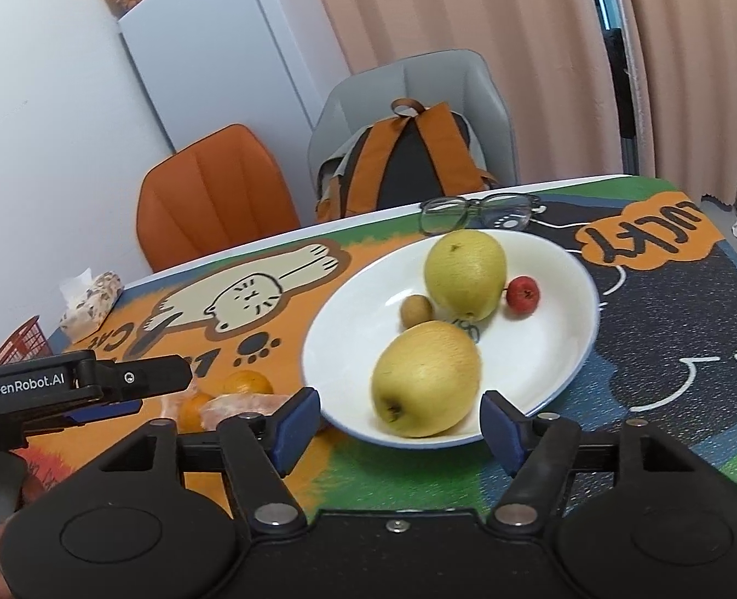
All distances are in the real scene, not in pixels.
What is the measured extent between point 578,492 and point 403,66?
90.1 cm

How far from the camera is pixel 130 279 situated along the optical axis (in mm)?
1024

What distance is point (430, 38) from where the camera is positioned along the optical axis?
123.4 centimetres

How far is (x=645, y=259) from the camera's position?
0.286 meters

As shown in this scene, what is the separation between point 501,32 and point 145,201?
1303 millimetres

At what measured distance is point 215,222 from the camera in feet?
3.747

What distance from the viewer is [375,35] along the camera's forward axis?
1.272 m

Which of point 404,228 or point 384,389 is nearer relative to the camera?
point 384,389

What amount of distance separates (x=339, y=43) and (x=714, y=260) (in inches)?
56.77

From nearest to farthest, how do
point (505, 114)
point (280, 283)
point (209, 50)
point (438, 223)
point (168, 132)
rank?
point (438, 223), point (280, 283), point (505, 114), point (209, 50), point (168, 132)

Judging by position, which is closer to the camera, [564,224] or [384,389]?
[384,389]

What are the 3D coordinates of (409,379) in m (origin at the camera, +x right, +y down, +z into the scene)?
(0.020, 0.039, 0.199)

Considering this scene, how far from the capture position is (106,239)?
0.958 metres

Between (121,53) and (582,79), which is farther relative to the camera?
(582,79)

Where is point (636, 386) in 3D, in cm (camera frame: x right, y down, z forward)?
(16.3, 5.4, 20.7)

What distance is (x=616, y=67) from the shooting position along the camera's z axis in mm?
1164

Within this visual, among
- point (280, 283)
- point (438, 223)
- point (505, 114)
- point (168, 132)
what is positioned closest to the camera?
point (438, 223)

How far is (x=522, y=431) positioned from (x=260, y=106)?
3.874 feet

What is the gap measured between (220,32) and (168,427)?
1212 mm

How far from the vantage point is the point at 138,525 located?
1.92 inches

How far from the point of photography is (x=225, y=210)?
1132 mm

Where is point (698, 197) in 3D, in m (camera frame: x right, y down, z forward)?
(1.409, -0.443, 1.290)

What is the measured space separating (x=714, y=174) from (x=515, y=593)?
6.360 feet
